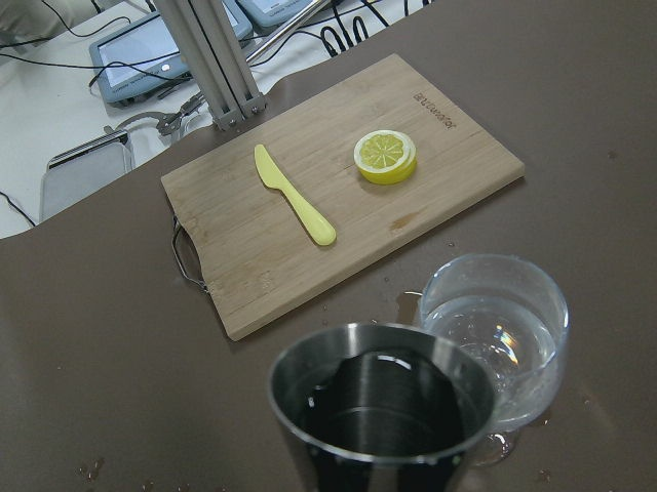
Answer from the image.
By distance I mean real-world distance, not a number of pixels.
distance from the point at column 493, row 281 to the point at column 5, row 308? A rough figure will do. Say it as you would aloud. Twenty-one inches
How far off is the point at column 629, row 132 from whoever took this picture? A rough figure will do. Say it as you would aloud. Nineteen inches
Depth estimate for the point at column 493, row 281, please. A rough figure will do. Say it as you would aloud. Nine inches
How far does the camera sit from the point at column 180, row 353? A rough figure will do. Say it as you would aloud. Eighteen inches
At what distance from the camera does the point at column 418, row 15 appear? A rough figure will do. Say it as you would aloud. Twenty-six inches
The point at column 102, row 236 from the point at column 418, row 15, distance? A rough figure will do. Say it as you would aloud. Twenty inches
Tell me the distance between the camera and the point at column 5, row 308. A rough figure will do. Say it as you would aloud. Twenty-one inches
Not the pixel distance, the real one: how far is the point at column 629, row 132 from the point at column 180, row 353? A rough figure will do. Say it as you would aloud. Nineteen inches
